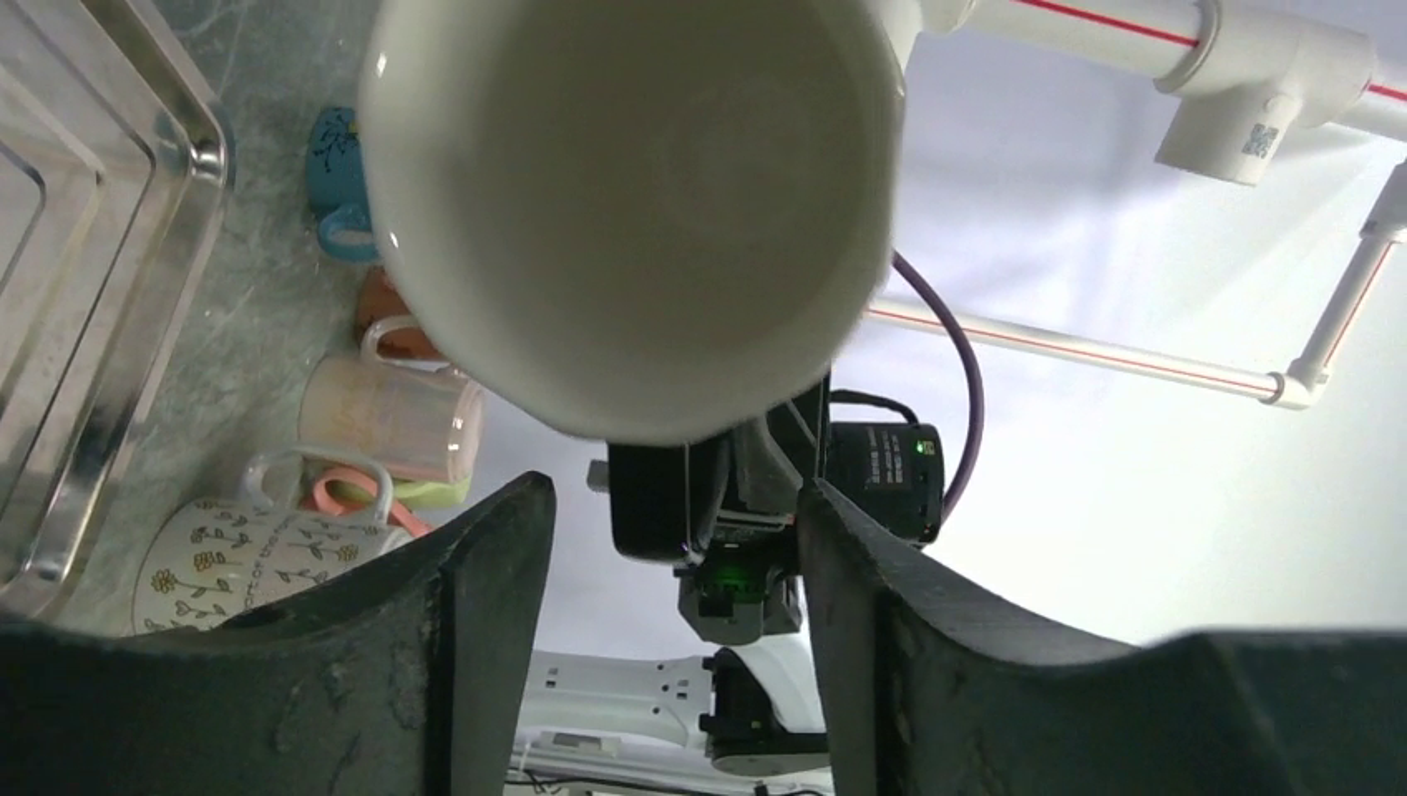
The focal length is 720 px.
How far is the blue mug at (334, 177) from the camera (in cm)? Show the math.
True span ≈ 10.0 cm
Opposite edges: (323, 110), (349, 261)
Apparent span = √((349 - 323)² + (261 - 110)²) = 153 px
Depth = focal length · true span / apparent span = 720 · 10.0 / 153 = 47.1 cm
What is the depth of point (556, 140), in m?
0.119
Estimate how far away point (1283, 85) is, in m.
0.258
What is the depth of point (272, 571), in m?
0.377
